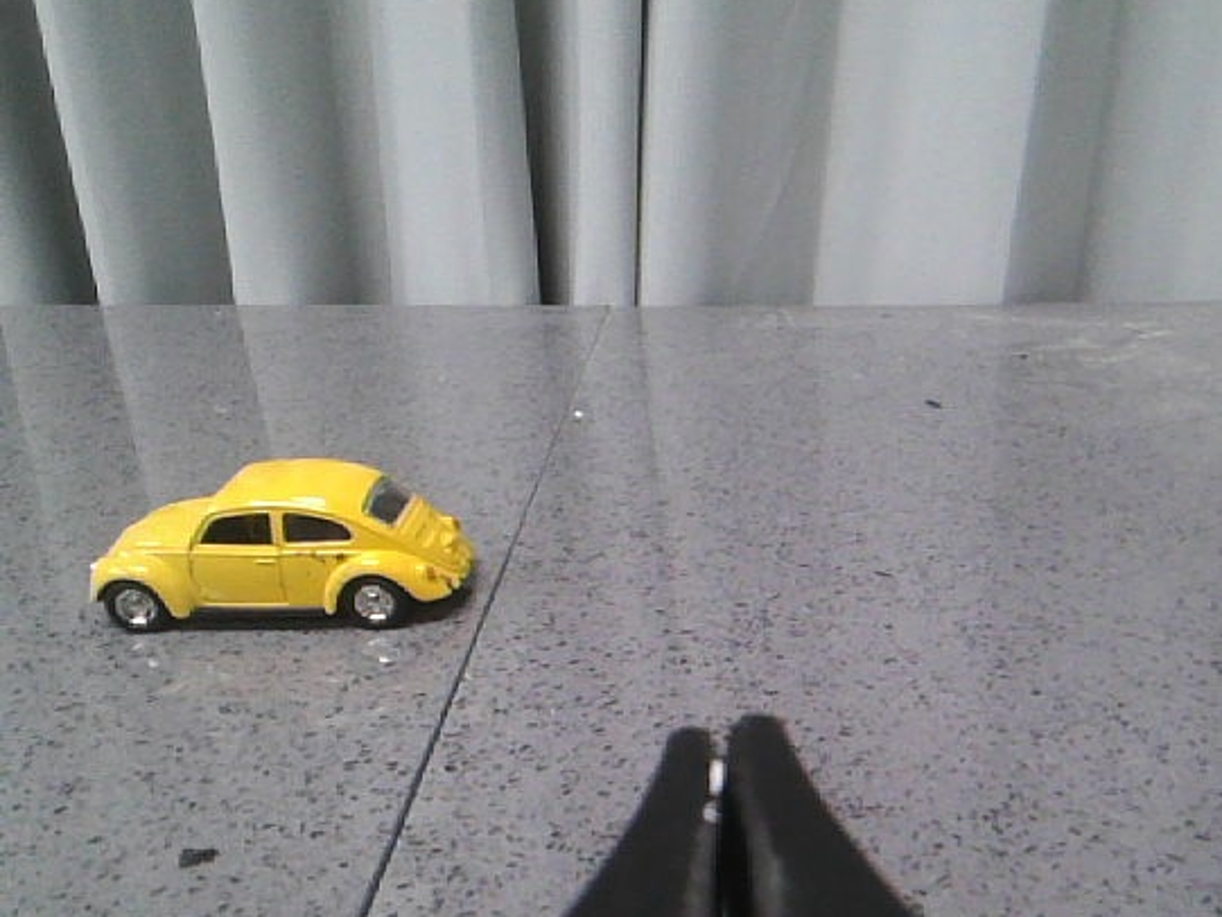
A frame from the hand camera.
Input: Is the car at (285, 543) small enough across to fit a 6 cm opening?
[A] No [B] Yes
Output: B
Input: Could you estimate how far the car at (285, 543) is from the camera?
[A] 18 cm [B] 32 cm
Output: B
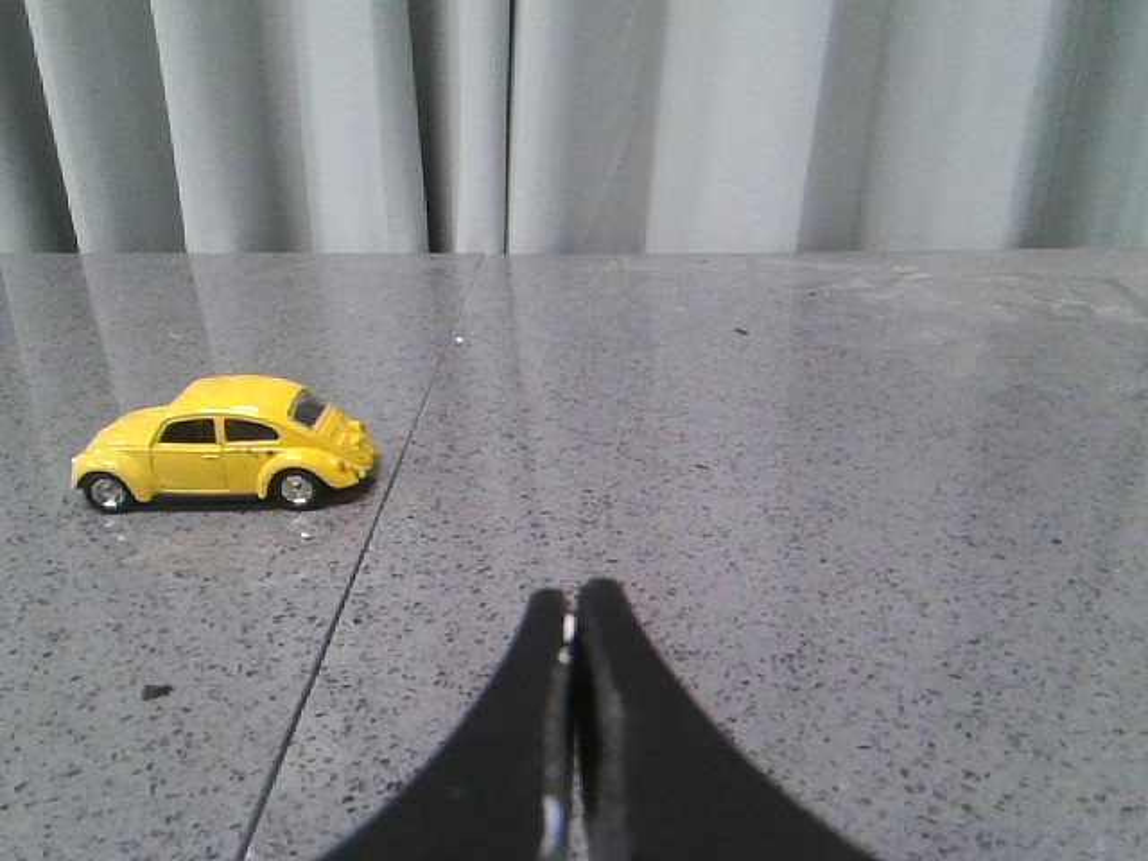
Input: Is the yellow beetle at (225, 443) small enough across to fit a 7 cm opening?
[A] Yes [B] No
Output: A
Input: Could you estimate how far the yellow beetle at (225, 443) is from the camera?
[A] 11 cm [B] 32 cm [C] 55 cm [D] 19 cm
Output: B
